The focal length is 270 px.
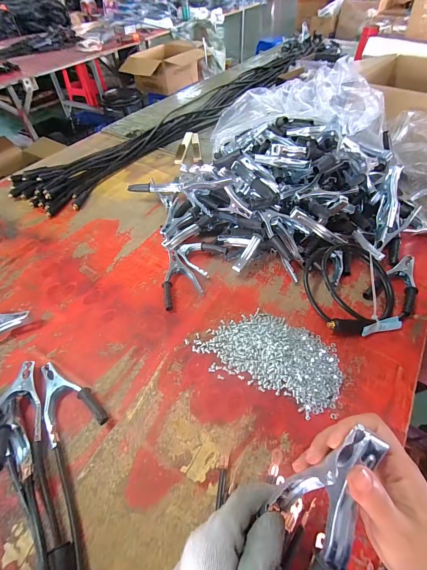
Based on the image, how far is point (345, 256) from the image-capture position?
589 mm

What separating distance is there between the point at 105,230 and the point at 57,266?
0.147 metres

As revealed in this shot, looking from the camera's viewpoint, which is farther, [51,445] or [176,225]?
[176,225]

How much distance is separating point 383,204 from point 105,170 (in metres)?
0.794

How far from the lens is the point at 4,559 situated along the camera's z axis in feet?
1.069

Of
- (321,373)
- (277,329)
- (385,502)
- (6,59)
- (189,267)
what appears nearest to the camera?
(385,502)

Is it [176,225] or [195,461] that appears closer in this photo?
[195,461]

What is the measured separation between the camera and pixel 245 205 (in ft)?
1.831

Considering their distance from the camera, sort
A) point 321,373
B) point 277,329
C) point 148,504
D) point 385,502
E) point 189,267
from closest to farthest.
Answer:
point 385,502 → point 148,504 → point 321,373 → point 277,329 → point 189,267

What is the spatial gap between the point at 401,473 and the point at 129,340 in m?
0.424

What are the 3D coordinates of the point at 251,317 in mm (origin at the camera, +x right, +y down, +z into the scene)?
(73, 61, 520)

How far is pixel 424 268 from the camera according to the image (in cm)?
61.2

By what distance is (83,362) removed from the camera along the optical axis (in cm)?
48.4

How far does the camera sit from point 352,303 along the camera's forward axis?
21.15 inches

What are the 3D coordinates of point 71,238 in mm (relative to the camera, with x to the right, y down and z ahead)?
(-364, -119, 696)

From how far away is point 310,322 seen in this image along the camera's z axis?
0.512 metres

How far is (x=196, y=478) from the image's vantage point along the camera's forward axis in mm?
371

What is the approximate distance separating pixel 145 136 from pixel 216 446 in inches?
40.25

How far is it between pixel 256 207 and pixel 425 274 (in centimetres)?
40.5

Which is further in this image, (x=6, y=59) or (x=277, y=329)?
(x=6, y=59)

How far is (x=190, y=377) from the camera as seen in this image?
458mm

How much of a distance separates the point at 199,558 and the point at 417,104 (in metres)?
0.976

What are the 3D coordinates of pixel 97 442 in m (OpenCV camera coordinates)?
(-0.173, 0.233, 0.403)
